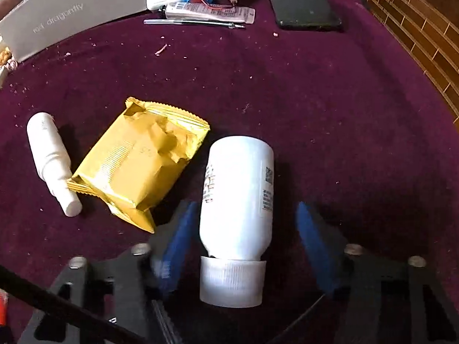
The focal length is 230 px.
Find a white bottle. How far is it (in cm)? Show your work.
Pixel: (237, 197)
Endpoints: (199, 219), (272, 223)
Size in the image = √((272 - 199)² + (223 - 219)²) = 73 px
Physical size ≈ 3.3 cm
Distance from the camera = focal length · physical size / size in the image = 230 · 3.3 / 73 = 10.4 cm
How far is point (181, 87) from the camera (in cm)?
17.2
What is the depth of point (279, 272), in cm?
10.7
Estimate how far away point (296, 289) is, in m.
0.10
